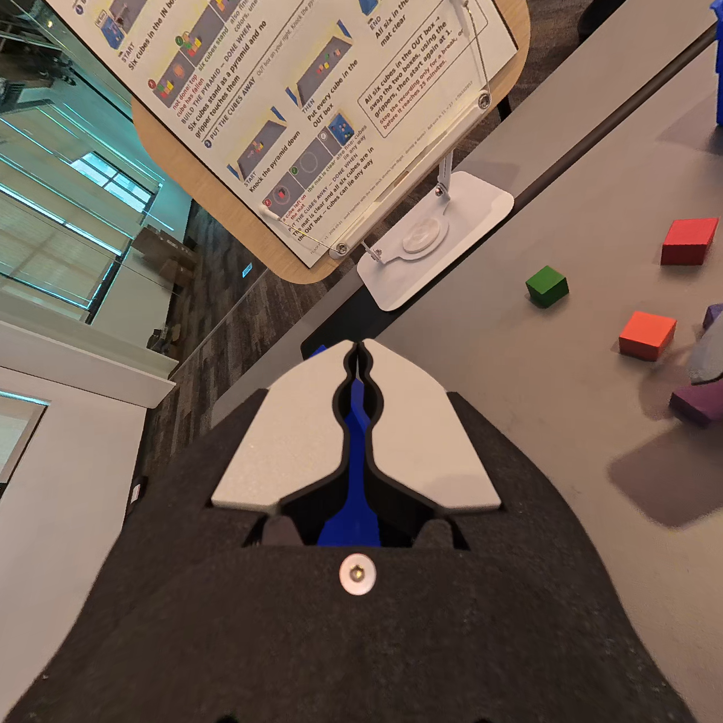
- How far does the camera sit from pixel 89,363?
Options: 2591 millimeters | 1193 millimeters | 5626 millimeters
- 2591 millimeters
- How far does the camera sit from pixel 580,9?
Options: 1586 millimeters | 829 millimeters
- 1586 millimeters
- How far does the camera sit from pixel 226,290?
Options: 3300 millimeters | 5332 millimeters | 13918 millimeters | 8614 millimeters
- 3300 millimeters
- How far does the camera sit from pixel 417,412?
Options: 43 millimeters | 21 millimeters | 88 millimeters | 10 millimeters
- 88 millimeters
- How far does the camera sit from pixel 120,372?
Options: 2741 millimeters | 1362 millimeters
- 2741 millimeters
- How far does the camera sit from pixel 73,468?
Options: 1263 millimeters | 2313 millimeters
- 2313 millimeters
